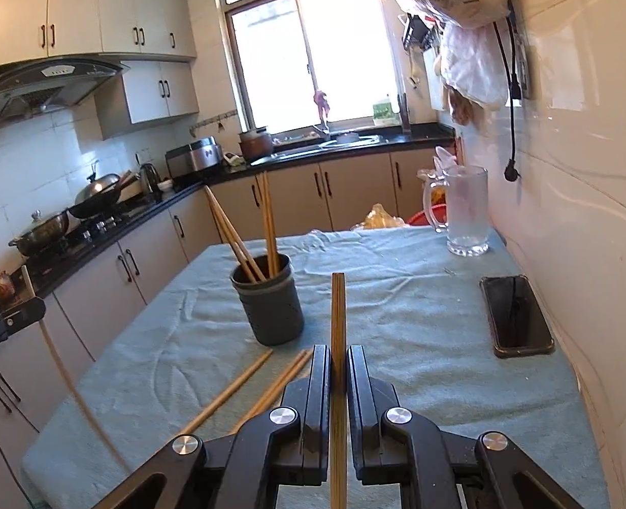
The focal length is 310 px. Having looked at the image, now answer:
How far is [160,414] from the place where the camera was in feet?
1.053

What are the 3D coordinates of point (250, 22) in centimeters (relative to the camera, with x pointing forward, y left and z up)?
(185.1, 50.1, 176.8)

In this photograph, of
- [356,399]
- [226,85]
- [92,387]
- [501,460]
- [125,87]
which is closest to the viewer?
[501,460]

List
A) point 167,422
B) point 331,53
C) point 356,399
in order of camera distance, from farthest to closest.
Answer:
1. point 331,53
2. point 167,422
3. point 356,399

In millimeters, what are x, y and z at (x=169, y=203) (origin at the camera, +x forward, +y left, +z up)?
(1486, 747, 271)

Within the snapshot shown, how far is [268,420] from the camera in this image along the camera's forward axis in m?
0.074

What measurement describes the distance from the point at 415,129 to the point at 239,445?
2051 millimetres

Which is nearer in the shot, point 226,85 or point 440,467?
point 440,467

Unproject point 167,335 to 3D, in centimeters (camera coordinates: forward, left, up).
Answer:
(47.8, 24.9, -13.4)

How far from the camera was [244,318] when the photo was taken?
482 mm

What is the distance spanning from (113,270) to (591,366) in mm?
1509

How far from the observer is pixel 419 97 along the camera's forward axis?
1722 millimetres

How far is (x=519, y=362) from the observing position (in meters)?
0.280

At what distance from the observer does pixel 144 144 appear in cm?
194.3

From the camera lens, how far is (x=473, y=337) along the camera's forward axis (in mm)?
339

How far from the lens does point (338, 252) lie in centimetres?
62.7

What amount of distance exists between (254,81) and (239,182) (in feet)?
3.107

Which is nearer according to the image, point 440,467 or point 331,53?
point 440,467

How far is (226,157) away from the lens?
212.7cm

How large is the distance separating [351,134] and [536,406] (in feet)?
5.557

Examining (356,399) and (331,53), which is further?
(331,53)

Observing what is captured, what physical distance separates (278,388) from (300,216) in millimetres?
1463

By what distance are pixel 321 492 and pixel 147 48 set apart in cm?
217.9
